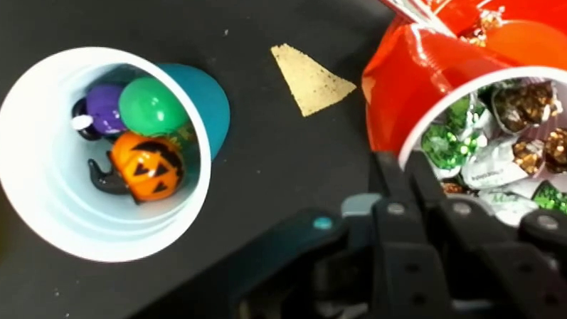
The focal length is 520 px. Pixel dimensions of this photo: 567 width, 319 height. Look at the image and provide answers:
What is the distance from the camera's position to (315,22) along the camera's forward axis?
32.7cm

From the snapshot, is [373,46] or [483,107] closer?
[483,107]

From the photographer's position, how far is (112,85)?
0.268m

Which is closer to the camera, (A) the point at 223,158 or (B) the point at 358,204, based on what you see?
(B) the point at 358,204

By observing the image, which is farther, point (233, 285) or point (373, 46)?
point (373, 46)

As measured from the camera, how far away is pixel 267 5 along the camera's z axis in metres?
0.327

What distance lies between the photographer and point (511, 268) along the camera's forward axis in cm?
9.7

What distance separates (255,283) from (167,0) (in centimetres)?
27.3

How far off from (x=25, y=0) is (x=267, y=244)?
0.309 meters

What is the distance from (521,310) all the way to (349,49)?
261 mm

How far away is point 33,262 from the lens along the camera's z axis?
402 mm

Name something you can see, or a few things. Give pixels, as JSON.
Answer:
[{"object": "cup", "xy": [420, 77]}]

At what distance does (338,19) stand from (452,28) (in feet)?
0.239

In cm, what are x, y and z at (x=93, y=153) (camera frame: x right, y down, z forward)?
(-10.3, -0.4, 28.9)

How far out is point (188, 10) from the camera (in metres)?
0.334

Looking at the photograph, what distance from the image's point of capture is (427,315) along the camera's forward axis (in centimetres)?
8.5

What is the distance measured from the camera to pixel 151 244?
245 millimetres

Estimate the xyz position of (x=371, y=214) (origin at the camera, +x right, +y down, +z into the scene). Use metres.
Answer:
(0.021, 0.013, 0.127)
